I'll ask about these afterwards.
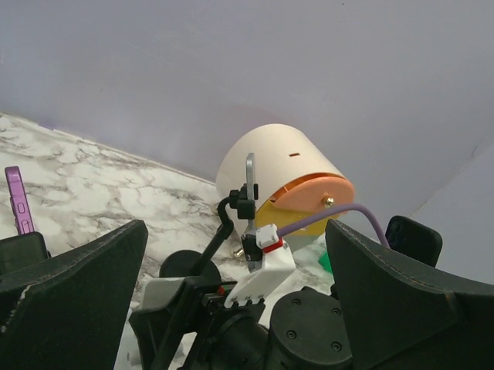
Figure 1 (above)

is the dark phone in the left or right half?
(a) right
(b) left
(a)
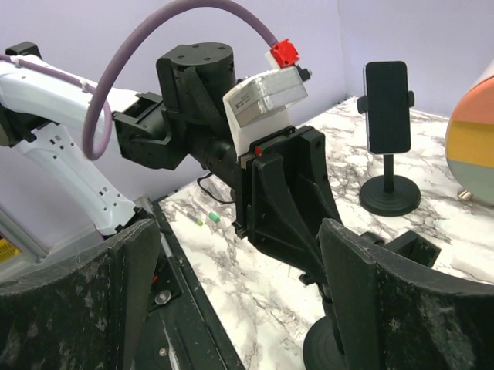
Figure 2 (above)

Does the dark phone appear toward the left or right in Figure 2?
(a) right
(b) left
(a)
